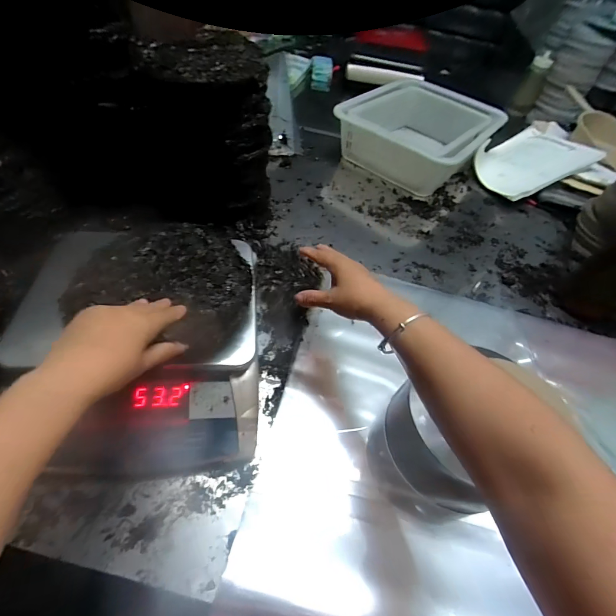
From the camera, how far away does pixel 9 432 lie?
0.228m

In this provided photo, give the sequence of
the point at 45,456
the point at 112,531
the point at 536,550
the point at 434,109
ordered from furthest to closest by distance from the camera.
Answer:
the point at 434,109
the point at 112,531
the point at 45,456
the point at 536,550

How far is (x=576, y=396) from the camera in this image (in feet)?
1.810

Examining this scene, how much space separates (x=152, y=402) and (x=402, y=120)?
1.101 meters

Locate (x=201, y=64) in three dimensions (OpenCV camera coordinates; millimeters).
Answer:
(-162, -371, 510)

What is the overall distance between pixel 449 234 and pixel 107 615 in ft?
3.828

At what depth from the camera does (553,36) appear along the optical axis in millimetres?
1157

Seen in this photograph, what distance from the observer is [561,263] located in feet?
2.459

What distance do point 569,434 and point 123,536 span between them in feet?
1.488

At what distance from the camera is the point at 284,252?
2.224ft

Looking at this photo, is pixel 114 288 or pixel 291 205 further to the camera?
pixel 291 205

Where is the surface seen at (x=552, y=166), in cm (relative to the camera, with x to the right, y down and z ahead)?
(65.1, -37.6, 89.2)

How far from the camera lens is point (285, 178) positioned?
0.833 meters

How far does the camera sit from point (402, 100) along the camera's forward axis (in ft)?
3.251

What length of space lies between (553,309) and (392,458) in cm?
46.9

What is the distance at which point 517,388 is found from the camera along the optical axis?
0.254m

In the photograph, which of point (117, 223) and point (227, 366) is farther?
point (117, 223)

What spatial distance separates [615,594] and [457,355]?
0.525ft

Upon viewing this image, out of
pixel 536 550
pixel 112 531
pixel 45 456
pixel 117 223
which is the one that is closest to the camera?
pixel 536 550

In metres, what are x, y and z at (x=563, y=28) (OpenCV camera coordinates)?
(0.859, -0.940, 1.127)

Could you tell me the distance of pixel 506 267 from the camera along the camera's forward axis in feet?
2.371

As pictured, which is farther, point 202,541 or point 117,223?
point 117,223

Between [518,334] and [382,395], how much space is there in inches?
10.93
